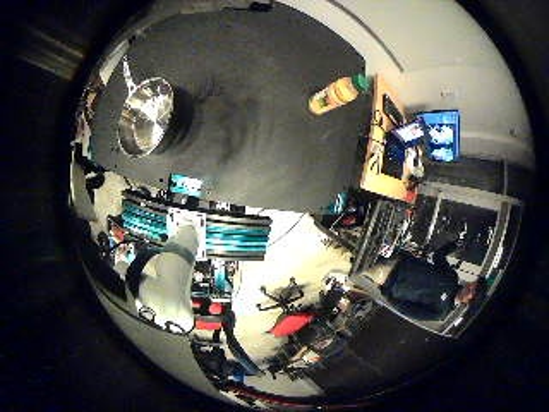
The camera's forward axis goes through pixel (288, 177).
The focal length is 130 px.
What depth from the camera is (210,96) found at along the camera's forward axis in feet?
0.88

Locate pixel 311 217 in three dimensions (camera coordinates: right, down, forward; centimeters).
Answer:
(15.6, 47.8, 144.4)

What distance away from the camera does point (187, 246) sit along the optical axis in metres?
0.24

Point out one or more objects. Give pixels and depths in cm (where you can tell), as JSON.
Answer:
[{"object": "lit screen", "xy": [438, 134]}, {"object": "saucepan", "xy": [146, 117]}, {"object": "yellow-orange bottle", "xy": [337, 95], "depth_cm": 29.1}]

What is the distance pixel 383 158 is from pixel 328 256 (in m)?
1.64

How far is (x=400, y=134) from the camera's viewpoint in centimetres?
65.3

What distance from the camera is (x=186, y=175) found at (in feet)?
0.86

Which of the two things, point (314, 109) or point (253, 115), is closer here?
point (253, 115)

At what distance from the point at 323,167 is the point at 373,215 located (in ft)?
1.20

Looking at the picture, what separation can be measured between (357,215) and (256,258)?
4.453ft

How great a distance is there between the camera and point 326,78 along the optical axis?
427 millimetres

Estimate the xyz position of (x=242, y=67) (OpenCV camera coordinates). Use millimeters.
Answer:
(-162, -316, 294)

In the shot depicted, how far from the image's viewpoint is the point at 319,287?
174.1 cm

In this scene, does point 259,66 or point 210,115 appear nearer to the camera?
point 210,115

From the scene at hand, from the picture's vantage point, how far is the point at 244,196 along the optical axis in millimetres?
336

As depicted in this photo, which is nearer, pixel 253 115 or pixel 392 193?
pixel 253 115

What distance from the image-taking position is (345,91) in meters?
0.27

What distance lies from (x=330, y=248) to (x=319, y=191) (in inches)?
48.21
